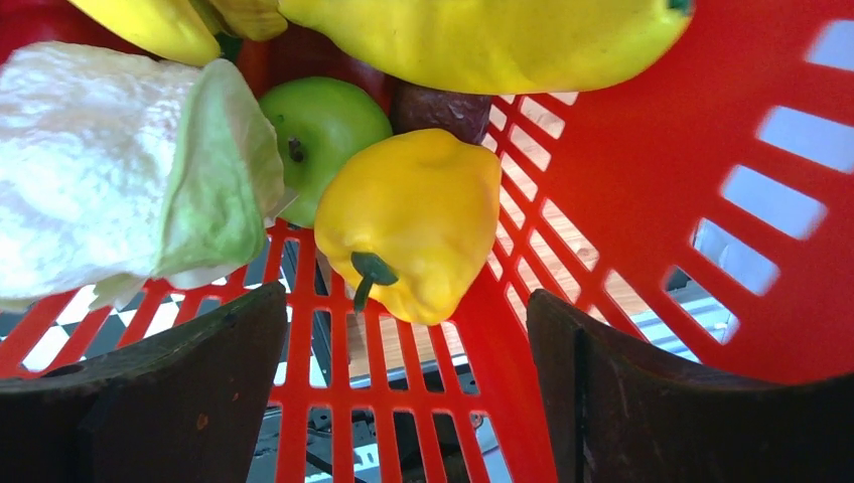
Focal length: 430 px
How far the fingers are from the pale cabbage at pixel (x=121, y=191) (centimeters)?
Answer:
8.8 centimeters
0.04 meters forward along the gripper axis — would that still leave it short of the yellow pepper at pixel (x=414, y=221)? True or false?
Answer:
false
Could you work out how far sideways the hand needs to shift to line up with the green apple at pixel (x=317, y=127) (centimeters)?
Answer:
left: 4.2 centimeters
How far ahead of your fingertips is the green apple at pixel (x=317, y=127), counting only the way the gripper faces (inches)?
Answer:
3.2 inches
